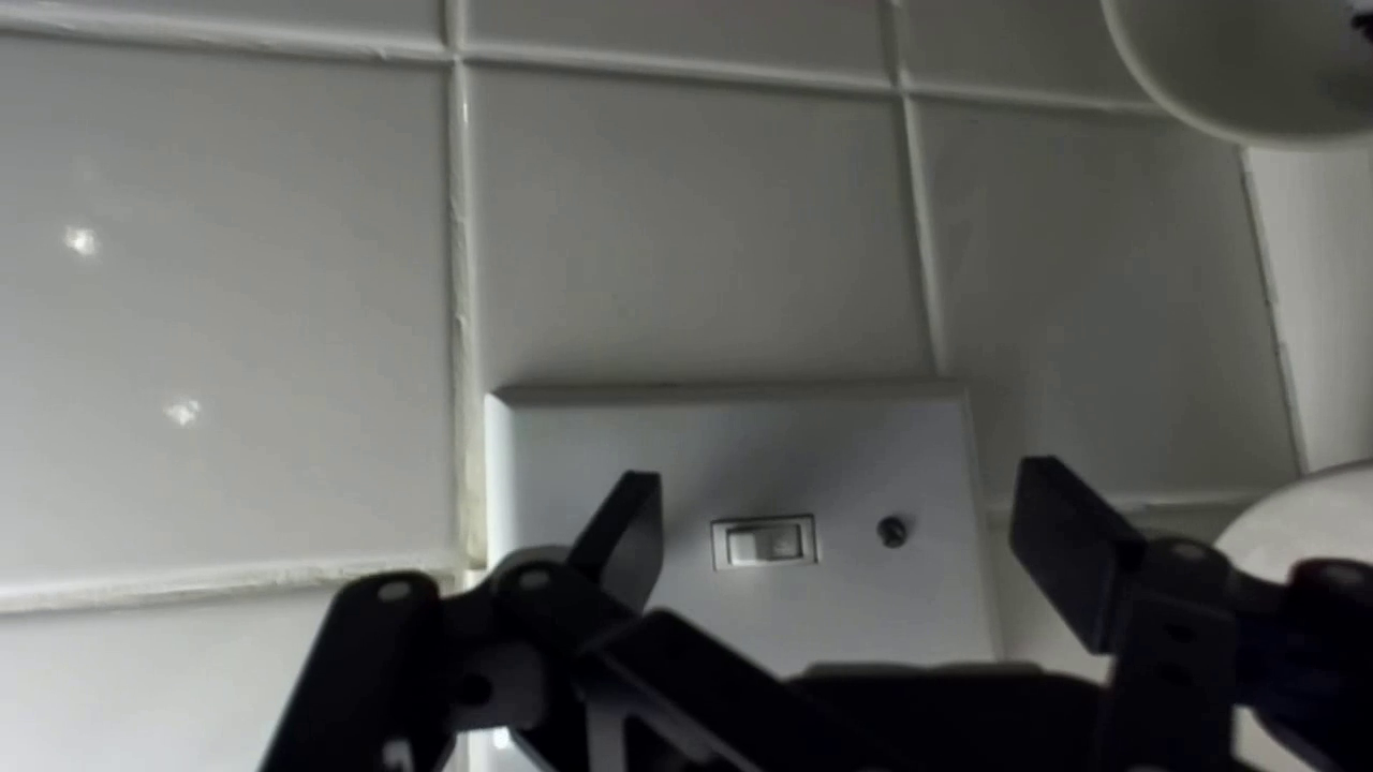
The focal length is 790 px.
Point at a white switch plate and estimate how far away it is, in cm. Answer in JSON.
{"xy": [851, 457], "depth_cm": 18.0}
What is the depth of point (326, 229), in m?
0.161
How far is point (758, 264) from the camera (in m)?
0.186
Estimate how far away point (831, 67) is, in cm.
20.0
